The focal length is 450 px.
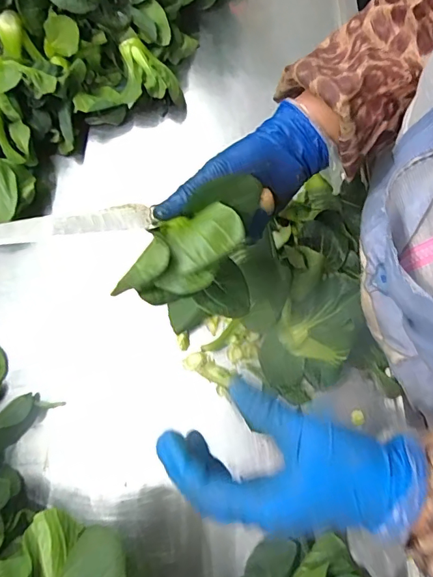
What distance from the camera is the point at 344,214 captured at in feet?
1.537

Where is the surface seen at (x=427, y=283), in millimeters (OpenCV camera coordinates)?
(132, -5, 260)

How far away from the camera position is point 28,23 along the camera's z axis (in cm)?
47.4

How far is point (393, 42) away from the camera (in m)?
0.317

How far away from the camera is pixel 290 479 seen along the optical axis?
246mm

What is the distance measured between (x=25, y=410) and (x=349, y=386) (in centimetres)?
29.5

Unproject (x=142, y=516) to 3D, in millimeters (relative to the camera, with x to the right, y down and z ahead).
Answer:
(-57, 193, 426)

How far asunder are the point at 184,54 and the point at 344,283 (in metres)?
0.348

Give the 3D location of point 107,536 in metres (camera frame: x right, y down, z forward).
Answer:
(-0.060, 0.145, 0.298)

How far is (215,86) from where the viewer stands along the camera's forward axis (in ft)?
1.771

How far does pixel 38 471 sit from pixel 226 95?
44.7 centimetres

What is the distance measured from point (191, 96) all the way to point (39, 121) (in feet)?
0.566

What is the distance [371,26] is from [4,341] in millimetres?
441

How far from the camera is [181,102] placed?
0.507 m

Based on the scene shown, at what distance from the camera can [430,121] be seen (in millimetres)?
229

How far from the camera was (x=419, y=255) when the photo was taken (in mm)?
259

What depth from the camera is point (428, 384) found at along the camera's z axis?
0.349 metres
